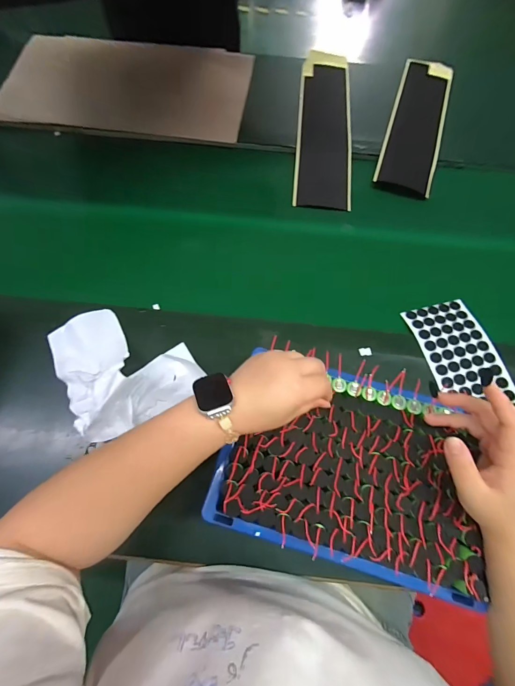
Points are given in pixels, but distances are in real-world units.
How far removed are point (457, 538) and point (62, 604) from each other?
14.29 inches

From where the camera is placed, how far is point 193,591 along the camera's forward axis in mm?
313

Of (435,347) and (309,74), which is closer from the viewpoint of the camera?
(435,347)

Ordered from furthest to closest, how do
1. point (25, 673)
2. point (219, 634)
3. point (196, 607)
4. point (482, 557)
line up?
point (482, 557) > point (196, 607) > point (219, 634) > point (25, 673)

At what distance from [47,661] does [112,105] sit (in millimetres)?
949

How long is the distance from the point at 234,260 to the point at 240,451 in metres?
0.662

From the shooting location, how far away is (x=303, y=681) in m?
0.218

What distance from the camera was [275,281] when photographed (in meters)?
0.935

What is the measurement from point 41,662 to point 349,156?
81.2cm

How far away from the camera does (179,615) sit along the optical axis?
265mm

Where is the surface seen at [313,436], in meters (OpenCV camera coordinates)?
(0.064, 0.106, 0.360)

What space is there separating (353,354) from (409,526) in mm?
237

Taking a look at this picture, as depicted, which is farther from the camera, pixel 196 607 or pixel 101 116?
pixel 101 116

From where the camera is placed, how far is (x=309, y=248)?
90.7 cm

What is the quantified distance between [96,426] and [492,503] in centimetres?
44.5

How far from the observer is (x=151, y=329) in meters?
0.498

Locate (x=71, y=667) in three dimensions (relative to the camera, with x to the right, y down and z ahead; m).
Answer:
(-0.122, 0.213, 0.210)

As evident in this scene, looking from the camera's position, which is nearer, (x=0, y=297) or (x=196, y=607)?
(x=196, y=607)

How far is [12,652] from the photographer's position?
7.47 inches

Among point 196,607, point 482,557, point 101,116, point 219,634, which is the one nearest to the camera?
point 219,634

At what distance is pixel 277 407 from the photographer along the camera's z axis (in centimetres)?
31.3

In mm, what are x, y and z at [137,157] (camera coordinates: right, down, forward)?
(-301, -464, 801)

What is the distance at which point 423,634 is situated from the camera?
24.43 inches
